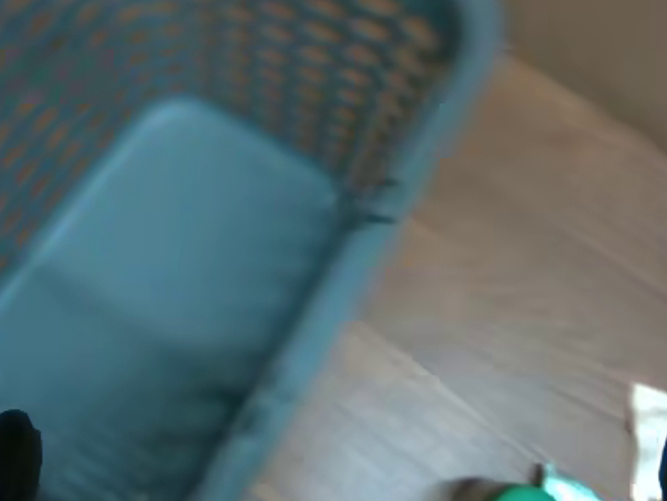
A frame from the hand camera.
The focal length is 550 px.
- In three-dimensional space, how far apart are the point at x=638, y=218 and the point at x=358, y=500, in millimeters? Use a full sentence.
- The point at x=638, y=218 and the point at x=358, y=500 are 413 mm apart.
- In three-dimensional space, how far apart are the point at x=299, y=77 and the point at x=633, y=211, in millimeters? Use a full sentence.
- The point at x=299, y=77 and the point at x=633, y=211 are 396 mm apart.
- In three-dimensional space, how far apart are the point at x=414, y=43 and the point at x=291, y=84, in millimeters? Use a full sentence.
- The point at x=414, y=43 and the point at x=291, y=84 are 140 mm apart.
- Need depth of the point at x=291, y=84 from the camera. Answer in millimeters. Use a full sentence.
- The point at x=291, y=84 appears at a camera distance of 447 mm.
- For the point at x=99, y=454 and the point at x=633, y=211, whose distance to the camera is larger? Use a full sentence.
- Of the point at x=99, y=454 and the point at x=633, y=211, the more distant from the viewpoint is the point at x=633, y=211.
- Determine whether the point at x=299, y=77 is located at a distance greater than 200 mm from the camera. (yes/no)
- yes
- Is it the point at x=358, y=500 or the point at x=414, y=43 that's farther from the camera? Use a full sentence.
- Measured from the camera, the farther of the point at x=358, y=500 and the point at x=414, y=43 is the point at x=358, y=500.
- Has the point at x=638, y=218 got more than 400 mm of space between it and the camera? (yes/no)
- yes
